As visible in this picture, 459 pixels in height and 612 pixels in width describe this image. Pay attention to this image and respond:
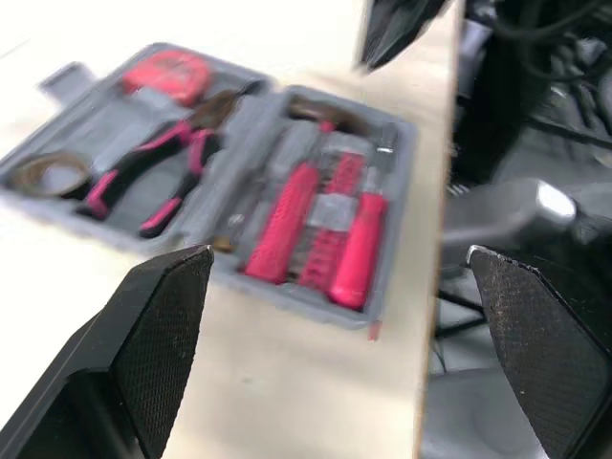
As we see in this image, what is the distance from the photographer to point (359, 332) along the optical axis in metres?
0.227

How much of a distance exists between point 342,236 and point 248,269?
66 millimetres

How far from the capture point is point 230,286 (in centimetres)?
21.4

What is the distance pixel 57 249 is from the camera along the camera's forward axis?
0.220 metres

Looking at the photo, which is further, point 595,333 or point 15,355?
point 15,355

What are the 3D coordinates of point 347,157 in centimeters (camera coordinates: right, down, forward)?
(3.2, -5.6, 29.3)

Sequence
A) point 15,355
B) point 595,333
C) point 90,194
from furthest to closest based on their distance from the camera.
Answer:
point 90,194
point 15,355
point 595,333

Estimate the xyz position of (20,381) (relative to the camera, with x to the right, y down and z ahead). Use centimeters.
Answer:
(-13.6, 7.2, 17.8)

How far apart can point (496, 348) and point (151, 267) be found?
0.266 feet

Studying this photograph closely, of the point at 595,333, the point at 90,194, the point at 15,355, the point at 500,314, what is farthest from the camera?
the point at 90,194

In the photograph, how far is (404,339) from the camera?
0.230 meters

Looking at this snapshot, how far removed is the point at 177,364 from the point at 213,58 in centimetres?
32.3

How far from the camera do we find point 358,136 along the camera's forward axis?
0.312m

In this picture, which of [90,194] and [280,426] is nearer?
[280,426]

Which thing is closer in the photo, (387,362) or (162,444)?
(162,444)

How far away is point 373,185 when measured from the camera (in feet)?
0.926

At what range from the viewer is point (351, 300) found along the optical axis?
0.217m

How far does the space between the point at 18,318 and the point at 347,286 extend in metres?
0.176

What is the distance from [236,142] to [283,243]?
0.095m

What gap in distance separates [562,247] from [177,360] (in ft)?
1.261

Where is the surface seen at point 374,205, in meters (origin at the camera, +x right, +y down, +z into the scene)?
(0.048, -0.017, 0.265)

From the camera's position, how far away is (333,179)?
280 mm

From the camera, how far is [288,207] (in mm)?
254
